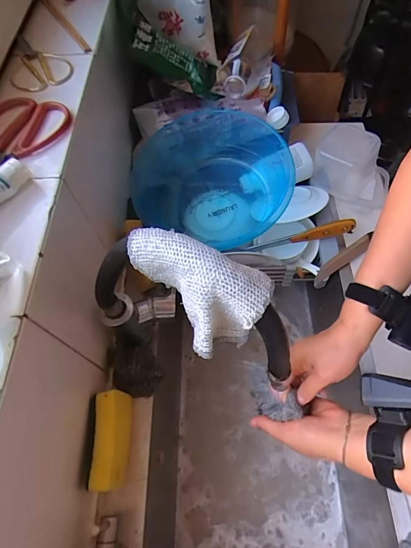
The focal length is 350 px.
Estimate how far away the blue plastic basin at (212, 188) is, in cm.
70.6
